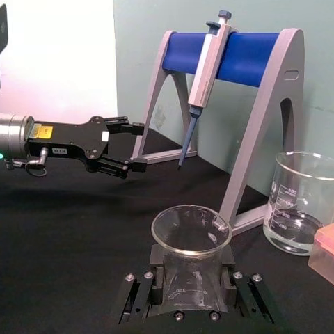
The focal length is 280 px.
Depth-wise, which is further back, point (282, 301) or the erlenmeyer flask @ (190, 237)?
Point (282, 301).
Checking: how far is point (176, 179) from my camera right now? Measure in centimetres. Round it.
Roughly 55 cm.
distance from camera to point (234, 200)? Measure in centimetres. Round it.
Roughly 37 cm.
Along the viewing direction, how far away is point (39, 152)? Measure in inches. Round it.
Roughly 14 in.
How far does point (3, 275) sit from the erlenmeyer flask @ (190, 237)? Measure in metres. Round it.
Roughly 0.26 m.
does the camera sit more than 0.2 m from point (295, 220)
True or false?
True.
